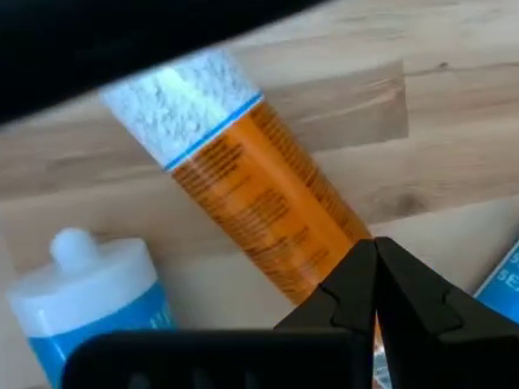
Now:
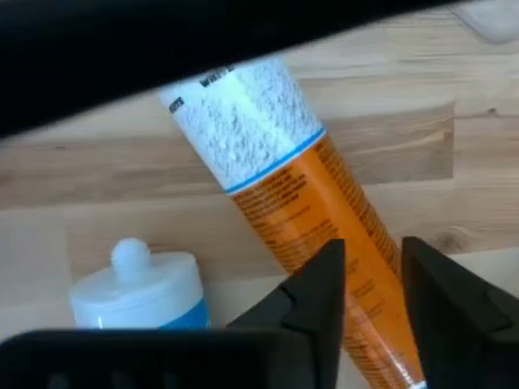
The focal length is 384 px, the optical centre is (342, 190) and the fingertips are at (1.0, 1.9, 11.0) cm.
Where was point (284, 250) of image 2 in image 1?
[232, 223]
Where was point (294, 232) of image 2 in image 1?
[239, 205]
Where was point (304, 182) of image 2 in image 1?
[241, 151]
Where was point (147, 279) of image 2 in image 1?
[93, 269]
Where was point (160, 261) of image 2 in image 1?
[109, 250]
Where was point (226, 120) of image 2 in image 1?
[149, 92]
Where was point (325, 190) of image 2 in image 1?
[266, 158]
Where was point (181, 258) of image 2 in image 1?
[131, 244]
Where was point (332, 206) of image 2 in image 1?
[275, 173]
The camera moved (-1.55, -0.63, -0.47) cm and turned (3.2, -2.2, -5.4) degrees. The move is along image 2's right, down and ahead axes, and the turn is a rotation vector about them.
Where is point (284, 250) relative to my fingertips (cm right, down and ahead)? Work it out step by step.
In image 1: (232, 223)
Lens distortion: small
Without the rotation = (232, 223) rotated by (-3.2, 2.2, 5.4) degrees = (244, 234)
Disparity in x = 244 - 284 = -40 px
Pixels from centre = 244 - 342 = -98 px
Depth = (focal length * move right - pixels from centre * move ahead) / disparity = (384 * (-1.55) - (-98) * (-0.47)) / (-40) = (-595.2 - 46.06) / (-40) = -641.26 / (-40) = 16.0 cm
Right of the camera = (x - centre x) * depth / focal length = (284 - 342) * 16.0 / 384 = -2.4 cm
Down from the camera = (y - centre y) * depth / focal length = (250 - 190) * 16.0 / 384 = 2.5 cm
Offset = (right, down, depth) - fingertips = (-2.4, 2.5, 16.0) - (1.0, 1.9, 11.0) = (-3.4, 0.6, 5.0) cm
Would closing now pinch that exact spot? no
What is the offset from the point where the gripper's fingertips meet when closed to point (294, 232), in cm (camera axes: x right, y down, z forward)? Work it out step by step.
In image 1: (239, 205)
Lens distortion: small
Without the rotation = (239, 205) rotated by (-3.2, 2.2, 5.4) degrees = (252, 217)
Disparity in x = 252 - 294 = -42 px
Pixels from centre = 252 - 342 = -90 px
Depth = (focal length * move right - pixels from centre * move ahead) / disparity = (384 * (-1.55) - (-90) * (-0.47)) / (-42) = (-595.2 - 42.3) / (-42) = -637.5 / (-42) = 15.2 cm
Right of the camera = (x - centre x) * depth / focal length = (294 - 342) * 15.2 / 384 = -1.9 cm
Down from the camera = (y - centre y) * depth / focal length = (232 - 190) * 15.2 / 384 = 1.7 cm
Offset = (right, down, depth) - fingertips = (-1.9, 1.7, 15.2) - (1.0, 1.9, 11.0) = (-2.9, -0.2, 4.2) cm
Would closing now pinch that exact spot? no
